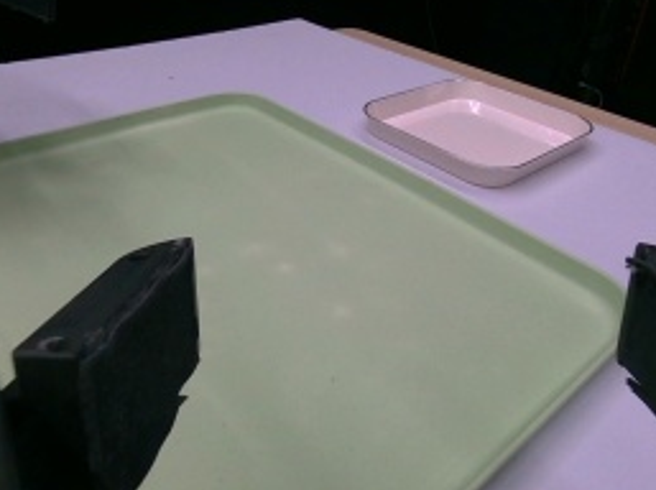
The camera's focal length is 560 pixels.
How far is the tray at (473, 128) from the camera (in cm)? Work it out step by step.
True size ~ 16.3 cm
Opposite edges: (379, 99), (558, 159)
Apparent size = sqrt((558 - 379)**2 + (159 - 99)**2) = 189 px
Depth = focal length * true size / apparent size = 560 * 16.3 / 189 = 48.3 cm
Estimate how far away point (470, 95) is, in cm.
53.8
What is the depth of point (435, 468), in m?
0.206
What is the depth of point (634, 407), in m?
0.238
